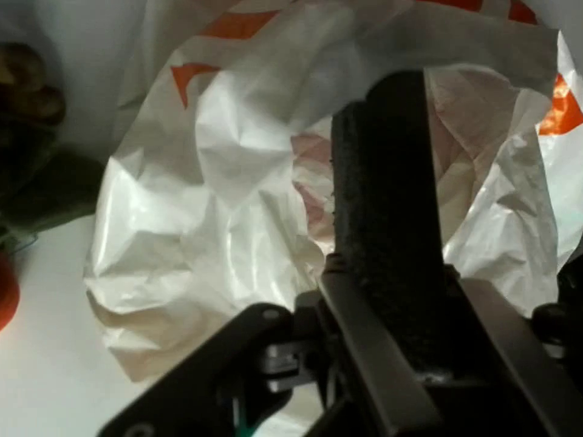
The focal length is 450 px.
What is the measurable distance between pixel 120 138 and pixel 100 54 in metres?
0.08

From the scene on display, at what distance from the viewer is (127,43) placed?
0.38 meters

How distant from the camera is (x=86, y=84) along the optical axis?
0.37 meters

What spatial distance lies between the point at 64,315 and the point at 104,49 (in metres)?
0.22

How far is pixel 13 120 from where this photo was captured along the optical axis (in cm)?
32.8

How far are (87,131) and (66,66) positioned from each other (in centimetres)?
5.6

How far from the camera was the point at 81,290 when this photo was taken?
354 mm

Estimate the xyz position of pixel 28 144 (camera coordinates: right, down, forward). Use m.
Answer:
(-0.190, -0.053, 0.328)

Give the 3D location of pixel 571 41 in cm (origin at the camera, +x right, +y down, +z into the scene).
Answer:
(26.4, -16.7, 41.6)

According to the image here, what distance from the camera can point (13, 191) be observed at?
1.027ft

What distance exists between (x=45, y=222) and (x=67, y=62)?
5.42 inches

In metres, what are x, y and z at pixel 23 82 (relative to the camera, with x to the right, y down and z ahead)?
(-0.192, -0.098, 0.325)

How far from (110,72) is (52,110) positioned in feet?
0.18

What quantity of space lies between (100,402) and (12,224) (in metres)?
0.15

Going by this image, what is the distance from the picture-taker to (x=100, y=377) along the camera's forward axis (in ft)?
1.15

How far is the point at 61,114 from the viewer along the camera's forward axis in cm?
35.5

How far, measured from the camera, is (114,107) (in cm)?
36.9

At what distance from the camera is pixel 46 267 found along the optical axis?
0.35 m
